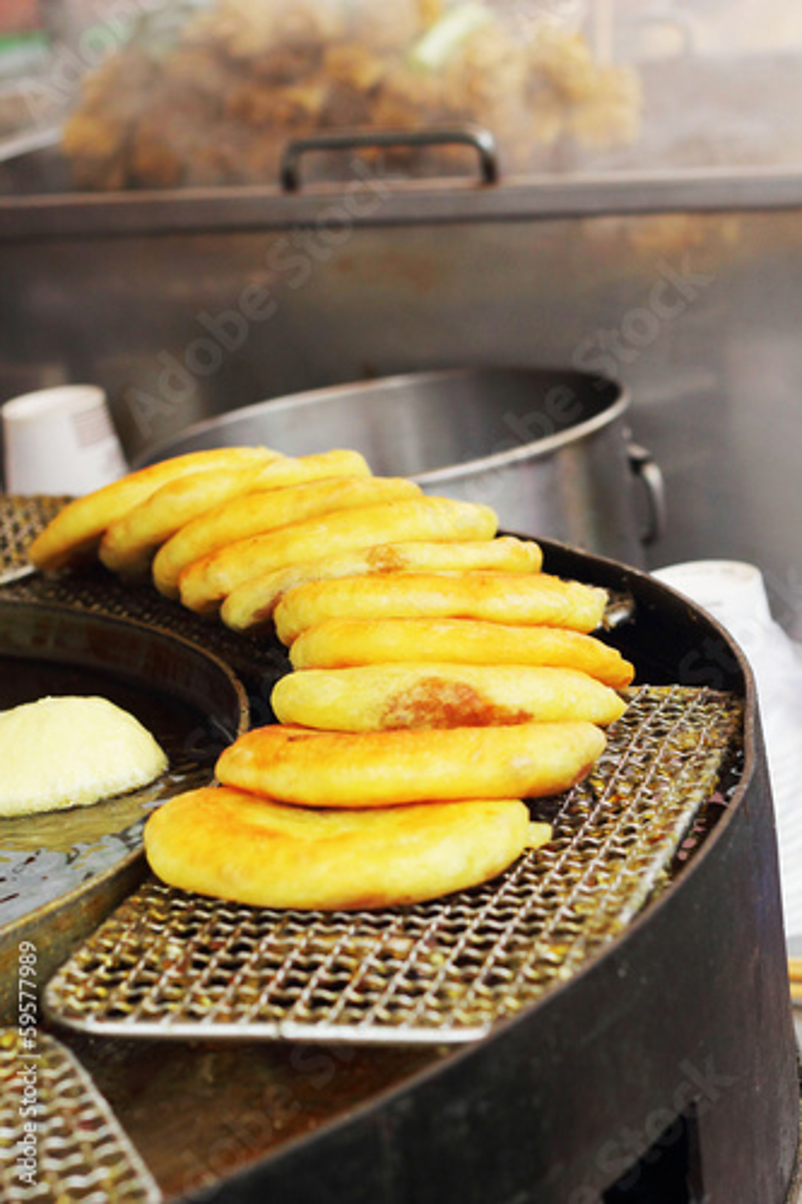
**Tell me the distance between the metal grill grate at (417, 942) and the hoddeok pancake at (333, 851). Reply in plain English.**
Just about 3.6 cm.

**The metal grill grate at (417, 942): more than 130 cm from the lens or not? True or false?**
false

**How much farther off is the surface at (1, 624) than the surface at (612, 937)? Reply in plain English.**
My estimate is 22.6 cm.

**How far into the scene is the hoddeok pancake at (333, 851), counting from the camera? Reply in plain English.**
About 55.7 cm from the camera.

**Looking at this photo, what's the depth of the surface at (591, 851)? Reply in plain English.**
Approximately 57.0 cm.

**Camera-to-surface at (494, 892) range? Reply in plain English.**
56.3 cm from the camera.

